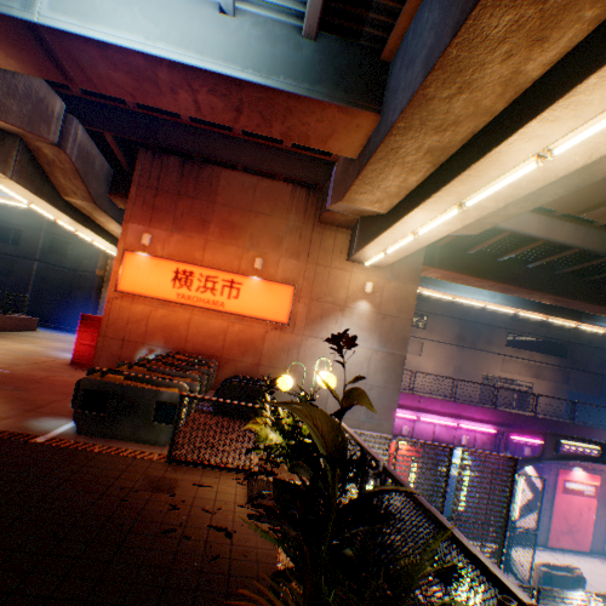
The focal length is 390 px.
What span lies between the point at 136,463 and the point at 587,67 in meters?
8.36

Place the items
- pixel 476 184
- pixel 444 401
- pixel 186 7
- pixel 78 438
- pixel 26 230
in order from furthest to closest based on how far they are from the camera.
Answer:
pixel 26 230 > pixel 444 401 > pixel 186 7 > pixel 476 184 > pixel 78 438

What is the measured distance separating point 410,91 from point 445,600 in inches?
281

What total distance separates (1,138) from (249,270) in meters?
9.18

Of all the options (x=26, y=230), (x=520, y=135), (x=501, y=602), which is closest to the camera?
(x=501, y=602)

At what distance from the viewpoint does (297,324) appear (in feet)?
51.9

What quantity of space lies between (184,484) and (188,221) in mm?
11784

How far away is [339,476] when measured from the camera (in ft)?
9.25

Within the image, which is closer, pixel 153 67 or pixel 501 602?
pixel 501 602

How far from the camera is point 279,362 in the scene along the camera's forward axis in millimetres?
15601

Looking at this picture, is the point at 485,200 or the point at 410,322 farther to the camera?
the point at 410,322

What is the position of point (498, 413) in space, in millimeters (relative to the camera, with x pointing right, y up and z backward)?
(10851, -6186, -21241)

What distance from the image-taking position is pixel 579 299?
2163 cm

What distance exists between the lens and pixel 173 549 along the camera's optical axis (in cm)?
406

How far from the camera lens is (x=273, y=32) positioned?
8567 millimetres

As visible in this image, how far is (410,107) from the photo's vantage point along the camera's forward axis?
22.6 feet

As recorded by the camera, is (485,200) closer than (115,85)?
Yes

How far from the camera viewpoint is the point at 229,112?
9.69 meters

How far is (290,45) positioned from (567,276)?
20249 mm

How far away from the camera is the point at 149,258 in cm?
1506

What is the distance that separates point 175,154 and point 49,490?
15188 millimetres

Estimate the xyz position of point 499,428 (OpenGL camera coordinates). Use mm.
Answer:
(10791, -6910, -20953)

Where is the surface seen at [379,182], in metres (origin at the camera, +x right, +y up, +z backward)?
(1.94, 3.02, -9.96)
